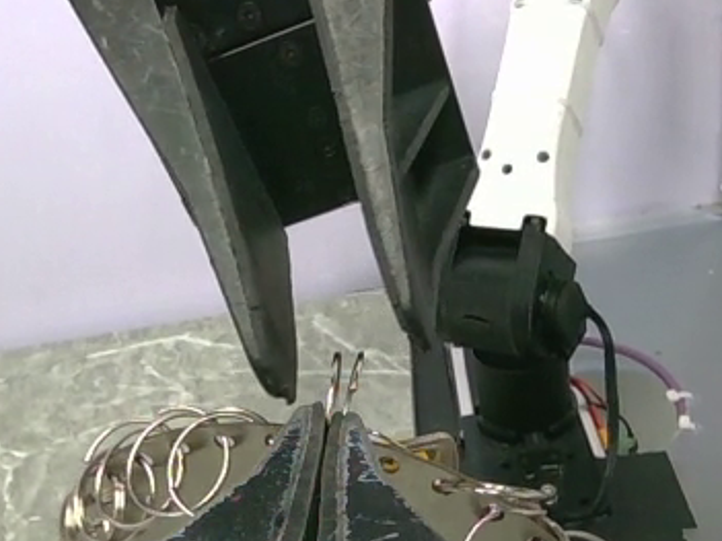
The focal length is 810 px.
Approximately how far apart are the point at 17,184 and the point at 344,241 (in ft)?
1.05

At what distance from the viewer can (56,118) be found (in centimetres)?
75.3

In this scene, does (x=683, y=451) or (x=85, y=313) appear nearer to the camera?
(x=683, y=451)

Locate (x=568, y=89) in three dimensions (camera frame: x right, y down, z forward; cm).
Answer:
(11.9, -10.3, 47.1)

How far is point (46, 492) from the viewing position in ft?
1.95

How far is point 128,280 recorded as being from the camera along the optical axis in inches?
32.66

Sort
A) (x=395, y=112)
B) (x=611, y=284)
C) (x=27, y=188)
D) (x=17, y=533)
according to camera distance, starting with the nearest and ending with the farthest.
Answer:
(x=395, y=112) < (x=17, y=533) < (x=611, y=284) < (x=27, y=188)

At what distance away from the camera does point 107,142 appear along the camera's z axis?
763 mm

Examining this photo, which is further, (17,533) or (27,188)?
(27,188)

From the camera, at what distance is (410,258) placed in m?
0.16

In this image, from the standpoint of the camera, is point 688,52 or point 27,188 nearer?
point 688,52

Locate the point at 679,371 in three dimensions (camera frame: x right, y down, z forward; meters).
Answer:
(0.228, 0.072, 0.570)

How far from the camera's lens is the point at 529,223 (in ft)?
1.50

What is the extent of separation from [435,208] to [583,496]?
332 millimetres

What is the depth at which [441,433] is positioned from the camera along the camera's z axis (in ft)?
1.75

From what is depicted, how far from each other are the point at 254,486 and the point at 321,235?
2.318 feet

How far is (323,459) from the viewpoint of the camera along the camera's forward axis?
11.5 cm

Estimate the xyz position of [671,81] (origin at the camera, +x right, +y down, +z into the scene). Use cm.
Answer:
(28.0, -17.0, 73.7)

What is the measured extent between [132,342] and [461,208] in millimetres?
627

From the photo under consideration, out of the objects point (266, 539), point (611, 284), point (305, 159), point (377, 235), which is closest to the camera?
point (266, 539)

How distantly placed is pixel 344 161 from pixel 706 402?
418mm

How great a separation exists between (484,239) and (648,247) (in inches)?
13.03

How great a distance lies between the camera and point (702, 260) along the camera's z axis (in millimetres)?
699
